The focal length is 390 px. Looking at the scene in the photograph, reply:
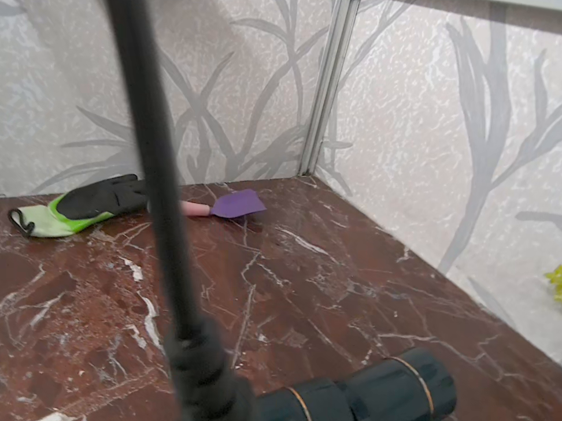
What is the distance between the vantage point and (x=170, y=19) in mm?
667

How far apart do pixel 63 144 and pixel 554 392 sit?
0.794 m

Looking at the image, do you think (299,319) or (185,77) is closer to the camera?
(299,319)

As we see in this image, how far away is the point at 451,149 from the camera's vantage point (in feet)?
2.235

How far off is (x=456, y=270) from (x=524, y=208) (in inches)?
5.63

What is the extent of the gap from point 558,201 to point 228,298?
461 millimetres

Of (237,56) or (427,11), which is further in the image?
(237,56)

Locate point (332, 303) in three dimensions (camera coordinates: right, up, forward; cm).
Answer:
(6.6, -11.9, 53.6)

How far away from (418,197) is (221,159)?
0.401m

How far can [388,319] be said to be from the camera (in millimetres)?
536

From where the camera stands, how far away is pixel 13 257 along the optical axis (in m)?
0.458

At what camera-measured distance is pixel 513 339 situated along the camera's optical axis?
0.562 meters

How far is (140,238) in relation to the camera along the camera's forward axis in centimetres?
55.3

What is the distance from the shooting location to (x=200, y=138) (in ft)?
2.609

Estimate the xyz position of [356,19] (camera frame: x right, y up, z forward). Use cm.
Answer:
(14.7, 36.0, 81.8)

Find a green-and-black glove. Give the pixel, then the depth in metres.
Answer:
[74, 211], 0.546 metres

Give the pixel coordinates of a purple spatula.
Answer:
[236, 203]

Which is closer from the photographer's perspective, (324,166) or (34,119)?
(34,119)

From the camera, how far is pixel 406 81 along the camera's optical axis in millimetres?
738
